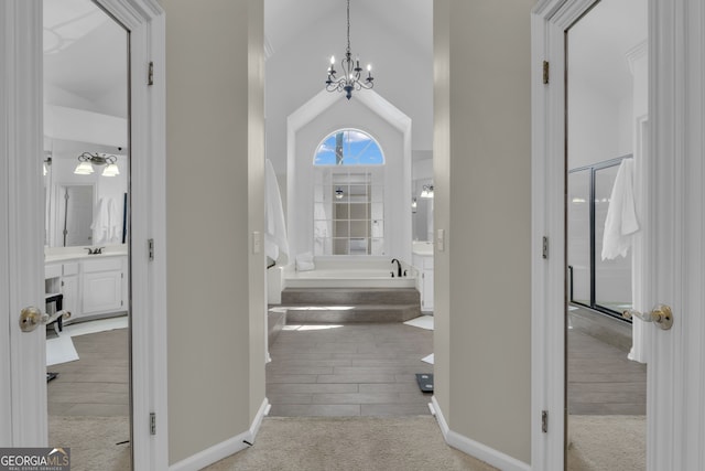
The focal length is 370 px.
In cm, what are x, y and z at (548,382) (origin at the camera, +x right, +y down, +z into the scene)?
(86, 64, 162)

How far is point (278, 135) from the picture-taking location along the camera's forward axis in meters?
5.70

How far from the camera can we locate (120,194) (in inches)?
62.8

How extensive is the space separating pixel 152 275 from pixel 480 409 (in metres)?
1.70

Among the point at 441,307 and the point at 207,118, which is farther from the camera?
the point at 441,307

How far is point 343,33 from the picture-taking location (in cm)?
598

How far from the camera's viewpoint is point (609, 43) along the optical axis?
4.62 ft

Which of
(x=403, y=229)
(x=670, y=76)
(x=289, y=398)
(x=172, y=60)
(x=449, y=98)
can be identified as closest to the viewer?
(x=670, y=76)

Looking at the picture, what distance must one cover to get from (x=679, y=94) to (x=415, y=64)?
5.42 metres

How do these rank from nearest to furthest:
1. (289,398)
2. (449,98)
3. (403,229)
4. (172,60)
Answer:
(172,60)
(449,98)
(289,398)
(403,229)

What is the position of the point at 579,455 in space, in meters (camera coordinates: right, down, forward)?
(0.95, 0.92, 1.55)

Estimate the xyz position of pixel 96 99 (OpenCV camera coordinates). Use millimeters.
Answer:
(-1041, -551, 1505)

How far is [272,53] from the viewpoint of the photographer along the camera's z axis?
18.7 ft

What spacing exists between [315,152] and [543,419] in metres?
5.26

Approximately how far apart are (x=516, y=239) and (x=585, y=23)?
0.93 m

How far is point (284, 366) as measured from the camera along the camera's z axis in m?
3.17

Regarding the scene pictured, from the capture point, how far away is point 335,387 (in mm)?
2736

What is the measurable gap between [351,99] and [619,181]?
523 centimetres

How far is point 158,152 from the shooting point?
162 centimetres

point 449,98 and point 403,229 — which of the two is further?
point 403,229

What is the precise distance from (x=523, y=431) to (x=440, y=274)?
88 cm

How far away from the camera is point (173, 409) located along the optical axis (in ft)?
5.65
